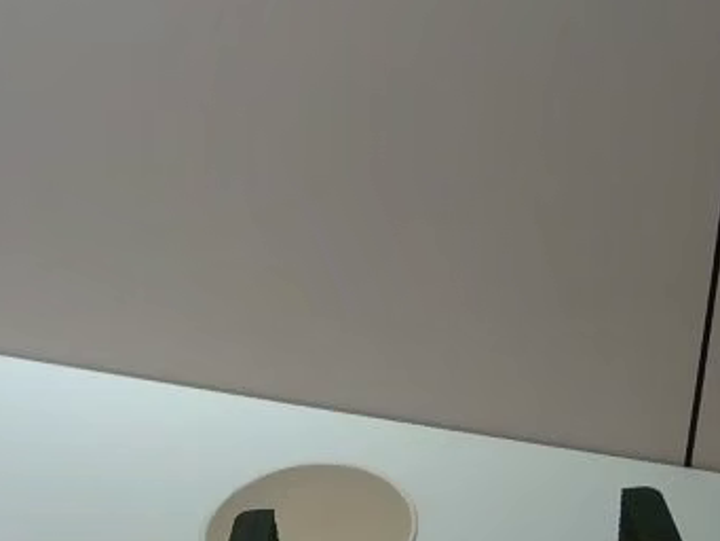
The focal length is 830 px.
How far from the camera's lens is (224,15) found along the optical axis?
54.1 centimetres

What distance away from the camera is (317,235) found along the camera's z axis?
0.576 meters

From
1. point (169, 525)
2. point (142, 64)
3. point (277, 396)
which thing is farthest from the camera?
point (277, 396)

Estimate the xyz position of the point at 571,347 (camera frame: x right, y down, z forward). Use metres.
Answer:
(0.138, 0.050, 0.534)

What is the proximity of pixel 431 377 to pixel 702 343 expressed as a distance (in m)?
0.184

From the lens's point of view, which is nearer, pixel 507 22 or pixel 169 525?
pixel 507 22

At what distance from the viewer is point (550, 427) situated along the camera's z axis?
0.562 meters

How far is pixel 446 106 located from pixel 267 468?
26.9cm

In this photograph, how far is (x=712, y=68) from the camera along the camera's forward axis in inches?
17.35

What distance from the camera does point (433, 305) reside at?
1.845ft

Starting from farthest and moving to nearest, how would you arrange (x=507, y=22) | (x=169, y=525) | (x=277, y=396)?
(x=277, y=396) → (x=169, y=525) → (x=507, y=22)

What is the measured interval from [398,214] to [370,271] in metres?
0.048

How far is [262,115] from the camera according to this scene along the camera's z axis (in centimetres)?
55.8

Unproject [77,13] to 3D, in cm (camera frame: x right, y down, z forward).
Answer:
(-19.0, -17.4, 58.1)

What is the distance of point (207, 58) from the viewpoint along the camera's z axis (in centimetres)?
55.7

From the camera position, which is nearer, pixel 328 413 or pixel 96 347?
pixel 328 413

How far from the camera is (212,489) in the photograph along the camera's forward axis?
1.813 feet

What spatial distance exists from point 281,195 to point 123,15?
158 mm

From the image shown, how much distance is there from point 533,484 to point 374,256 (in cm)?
18.3

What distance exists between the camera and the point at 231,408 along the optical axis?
25.17 inches

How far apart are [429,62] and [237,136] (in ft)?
0.482

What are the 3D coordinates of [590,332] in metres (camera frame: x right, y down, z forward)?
(0.149, 0.040, 0.525)

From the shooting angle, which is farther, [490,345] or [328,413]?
[328,413]
